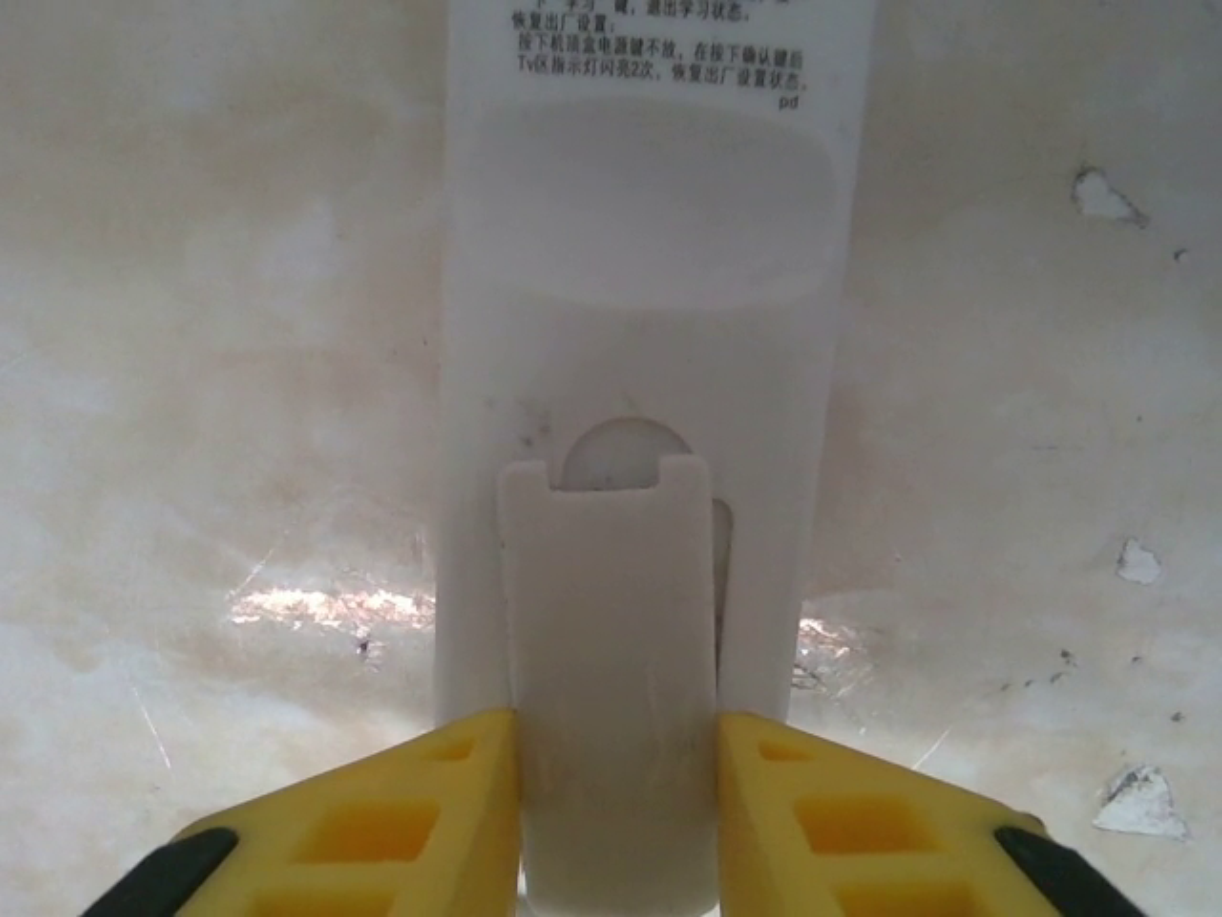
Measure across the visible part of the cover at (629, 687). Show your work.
Physical span: about 2.5 cm
Endpoints: (511, 696), (715, 682)
Span in pixels = sqrt((715 - 511)^2 + (696 - 682)^2) = 204 px
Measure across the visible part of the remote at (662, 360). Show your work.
Physical span: about 4.6 cm
Endpoints: (443, 356), (829, 364)
Span in pixels = sqrt((829 - 443)^2 + (364 - 356)^2) = 386 px
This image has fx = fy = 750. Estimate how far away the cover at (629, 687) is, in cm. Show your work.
Depth = focal length * physical span / span in pixels = 750 * 2.5 / 204 = 9.2 cm
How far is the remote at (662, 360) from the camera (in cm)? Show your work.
Depth = focal length * physical span / span in pixels = 750 * 4.6 / 386 = 8.9 cm
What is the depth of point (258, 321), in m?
0.104
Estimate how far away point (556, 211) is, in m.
0.084
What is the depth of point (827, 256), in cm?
8.6
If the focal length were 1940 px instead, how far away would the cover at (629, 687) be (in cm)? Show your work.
Depth = focal length * physical span / span in pixels = 1940 * 2.5 / 204 = 23.8 cm
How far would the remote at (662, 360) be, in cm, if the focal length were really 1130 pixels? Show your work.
Depth = focal length * physical span / span in pixels = 1130 * 4.6 / 386 = 13.5 cm
